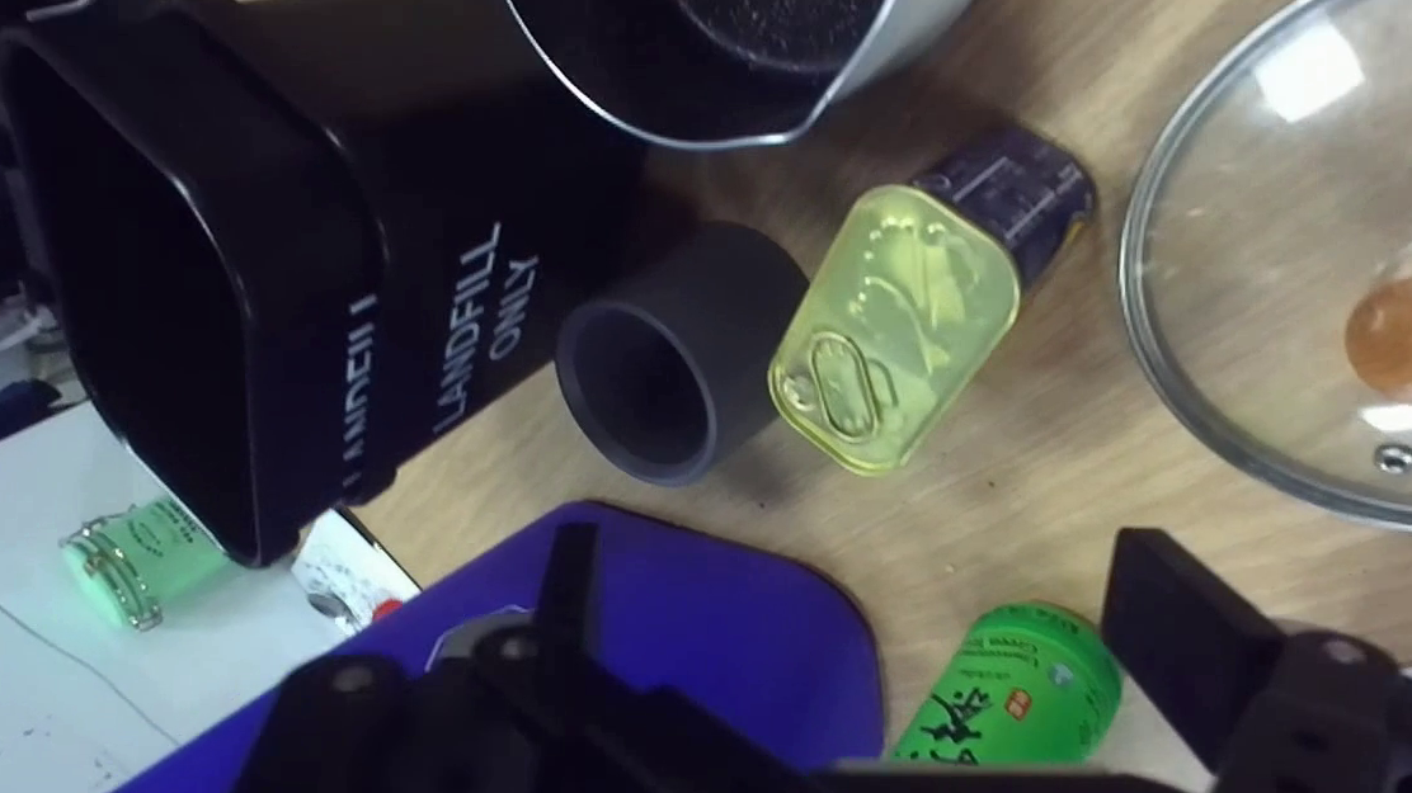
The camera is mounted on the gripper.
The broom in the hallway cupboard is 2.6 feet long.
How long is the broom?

2.6 feet

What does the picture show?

A gripper is over a wooden table holding a black bin, a dark cup, tins, a saucepan, a glass lid and a green drink container.

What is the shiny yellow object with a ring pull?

It is a rectangular tin can.

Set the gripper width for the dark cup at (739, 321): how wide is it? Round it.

3 inches

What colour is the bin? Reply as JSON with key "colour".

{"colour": "black"}

